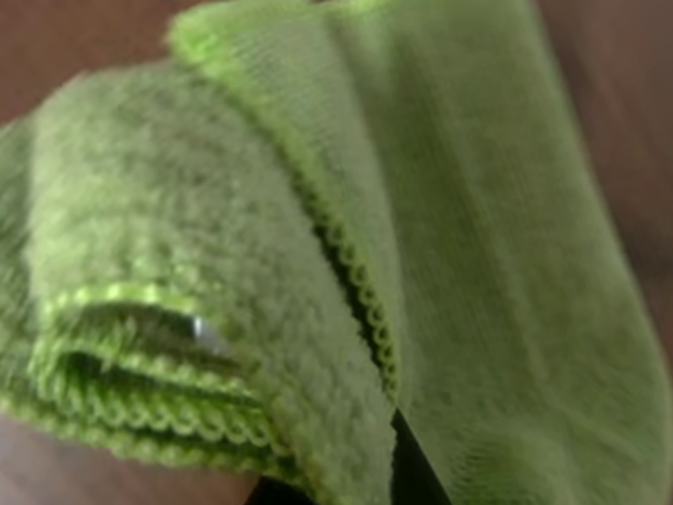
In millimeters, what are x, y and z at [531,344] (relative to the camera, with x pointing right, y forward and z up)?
(60, 172, -28)

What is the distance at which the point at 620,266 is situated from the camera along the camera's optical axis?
184 millimetres

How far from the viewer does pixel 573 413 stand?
17.5 cm

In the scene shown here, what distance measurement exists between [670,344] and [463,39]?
125 mm

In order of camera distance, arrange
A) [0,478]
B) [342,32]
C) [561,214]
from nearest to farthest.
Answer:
[0,478], [342,32], [561,214]

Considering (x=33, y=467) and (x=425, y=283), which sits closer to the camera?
(x=33, y=467)

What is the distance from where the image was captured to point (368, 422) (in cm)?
7.8

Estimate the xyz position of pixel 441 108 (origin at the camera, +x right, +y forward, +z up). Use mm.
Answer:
(31, 165, 43)

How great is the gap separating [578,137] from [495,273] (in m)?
0.055

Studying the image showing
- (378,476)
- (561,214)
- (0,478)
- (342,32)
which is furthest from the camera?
(561,214)

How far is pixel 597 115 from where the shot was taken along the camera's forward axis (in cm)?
18.6

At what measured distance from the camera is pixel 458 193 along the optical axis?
0.546 ft

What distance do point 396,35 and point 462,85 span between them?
0.081 feet

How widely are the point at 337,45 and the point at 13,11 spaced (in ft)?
0.267

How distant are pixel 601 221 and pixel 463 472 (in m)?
0.091

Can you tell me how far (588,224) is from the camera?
180mm

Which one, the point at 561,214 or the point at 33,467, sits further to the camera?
the point at 561,214

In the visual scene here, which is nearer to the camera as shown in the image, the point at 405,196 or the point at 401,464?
the point at 401,464

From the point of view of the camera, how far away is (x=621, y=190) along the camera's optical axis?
0.188 meters

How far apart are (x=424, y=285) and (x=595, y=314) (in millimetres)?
61

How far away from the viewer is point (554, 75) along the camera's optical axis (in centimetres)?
17.8

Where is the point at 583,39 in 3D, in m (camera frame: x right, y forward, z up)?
(0.083, 0.185, 0.072)

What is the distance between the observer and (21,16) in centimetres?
13.7
